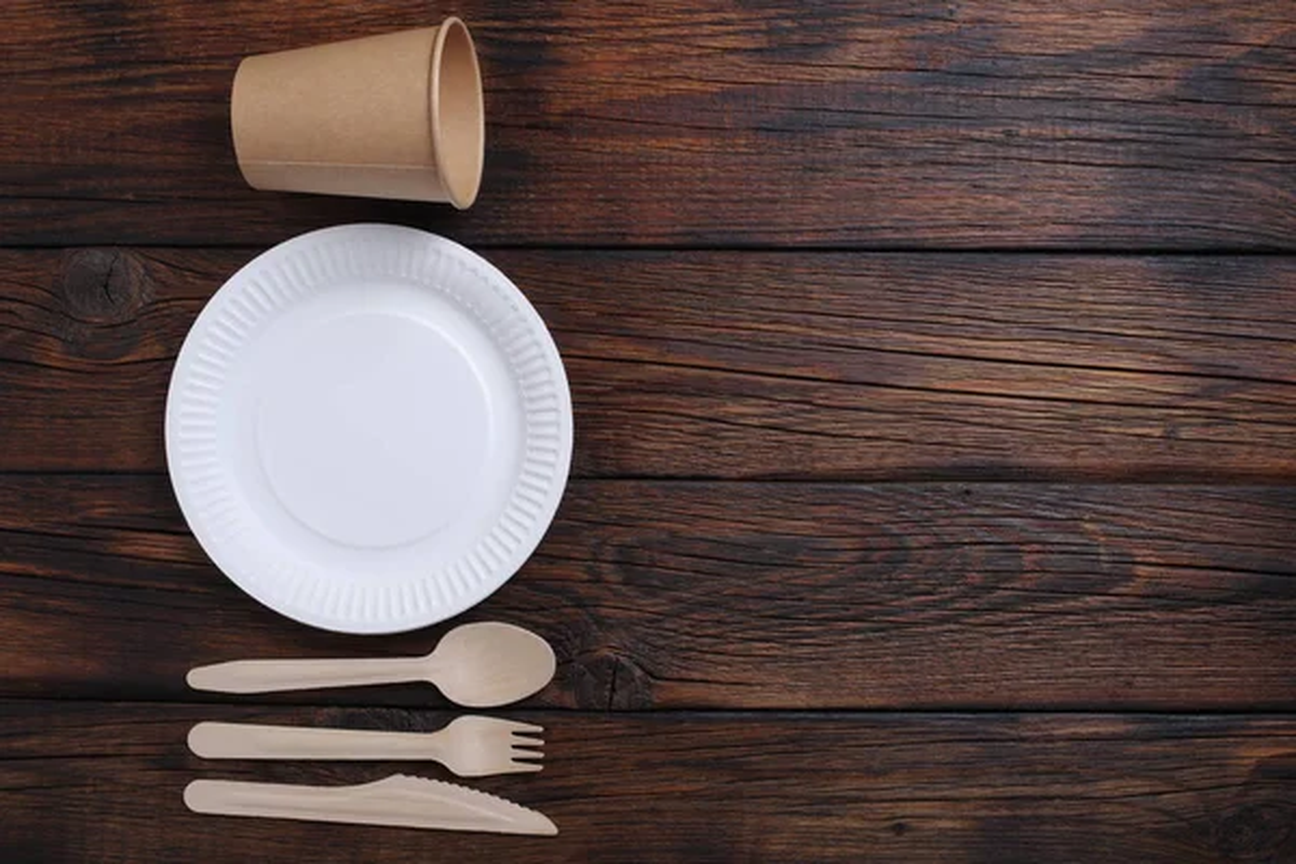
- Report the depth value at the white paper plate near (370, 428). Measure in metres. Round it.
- 0.86 m
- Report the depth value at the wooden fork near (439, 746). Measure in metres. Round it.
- 0.86 m
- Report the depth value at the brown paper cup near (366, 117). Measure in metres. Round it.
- 0.79 m
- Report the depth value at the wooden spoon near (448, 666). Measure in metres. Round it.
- 0.86 m
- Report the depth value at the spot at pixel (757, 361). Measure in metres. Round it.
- 0.87 m
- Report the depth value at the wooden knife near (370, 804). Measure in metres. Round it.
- 0.87 m
